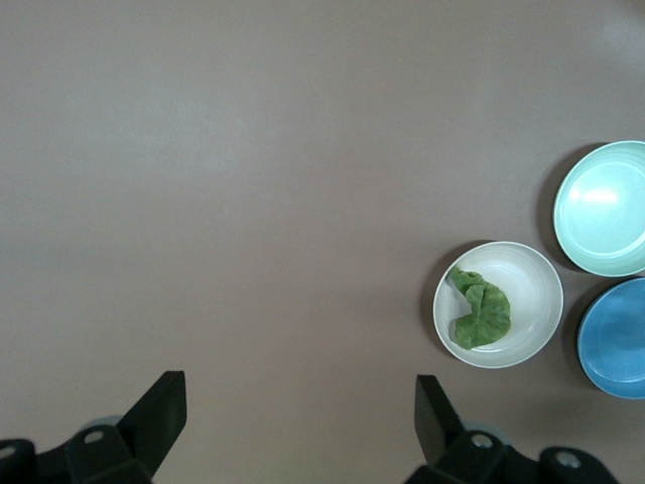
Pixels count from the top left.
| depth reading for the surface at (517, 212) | 590mm. |
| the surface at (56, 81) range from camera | 545mm. |
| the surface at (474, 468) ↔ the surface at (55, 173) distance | 658mm. |
